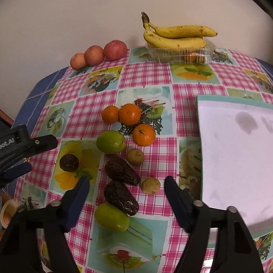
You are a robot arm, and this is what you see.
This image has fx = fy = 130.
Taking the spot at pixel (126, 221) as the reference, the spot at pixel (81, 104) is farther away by 6.4 inches.
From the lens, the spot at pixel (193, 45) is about 9.4 inches away.
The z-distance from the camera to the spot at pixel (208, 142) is 7.2 inches.
